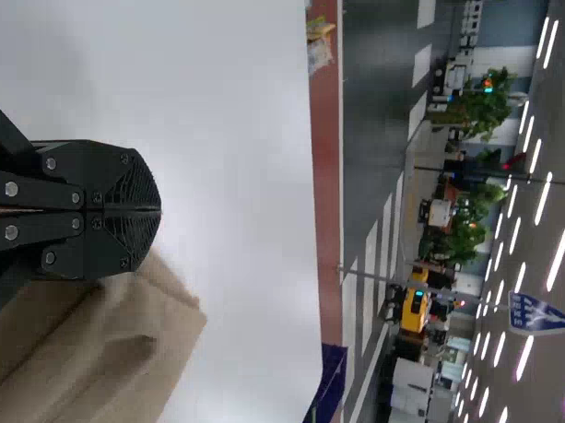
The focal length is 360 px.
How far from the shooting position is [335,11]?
266.8 centimetres

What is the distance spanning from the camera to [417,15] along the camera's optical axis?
5.525 meters

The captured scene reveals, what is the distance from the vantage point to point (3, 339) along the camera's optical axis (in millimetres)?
220

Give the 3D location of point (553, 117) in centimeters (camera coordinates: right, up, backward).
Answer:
(619.6, 215.2, -819.6)

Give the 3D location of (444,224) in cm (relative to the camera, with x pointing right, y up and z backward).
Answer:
(397.0, -31.7, -884.6)

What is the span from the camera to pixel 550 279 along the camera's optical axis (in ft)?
20.579

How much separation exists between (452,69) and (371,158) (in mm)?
5486

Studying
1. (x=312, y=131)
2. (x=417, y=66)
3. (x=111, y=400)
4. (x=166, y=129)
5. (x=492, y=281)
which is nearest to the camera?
(x=111, y=400)

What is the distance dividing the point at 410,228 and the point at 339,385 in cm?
632.9

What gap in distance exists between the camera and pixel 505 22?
38.567ft

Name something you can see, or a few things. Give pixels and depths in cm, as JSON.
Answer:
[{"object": "towel", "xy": [125, 352], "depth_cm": 27.8}]

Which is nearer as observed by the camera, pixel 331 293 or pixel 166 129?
pixel 166 129

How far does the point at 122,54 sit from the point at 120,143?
64 mm

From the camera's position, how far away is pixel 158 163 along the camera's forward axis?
30.9cm

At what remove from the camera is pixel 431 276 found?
9407mm

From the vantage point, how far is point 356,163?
3.830 m

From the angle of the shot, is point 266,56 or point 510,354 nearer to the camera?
point 266,56

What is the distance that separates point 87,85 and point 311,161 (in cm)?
39.3
